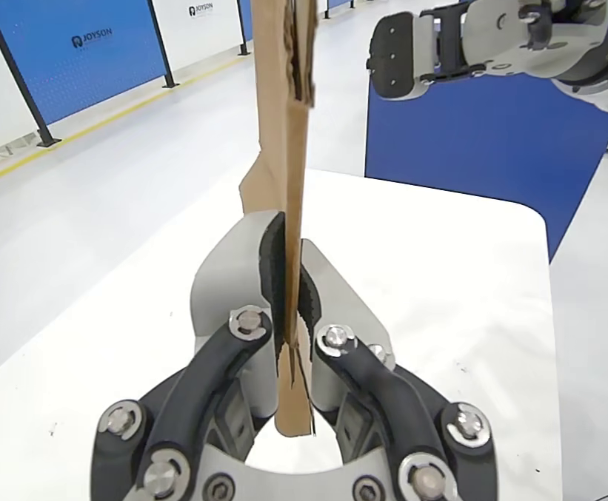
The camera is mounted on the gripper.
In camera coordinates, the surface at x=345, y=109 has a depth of 9.0 ft.
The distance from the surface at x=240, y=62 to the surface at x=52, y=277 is 11.6 ft.
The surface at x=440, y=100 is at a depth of 3.1 ft.
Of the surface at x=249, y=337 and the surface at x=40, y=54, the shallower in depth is the surface at x=249, y=337.
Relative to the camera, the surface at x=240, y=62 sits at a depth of 13.5 ft.
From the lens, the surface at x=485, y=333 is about 1.4 ft away.
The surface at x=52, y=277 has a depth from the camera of 4.8 ft.
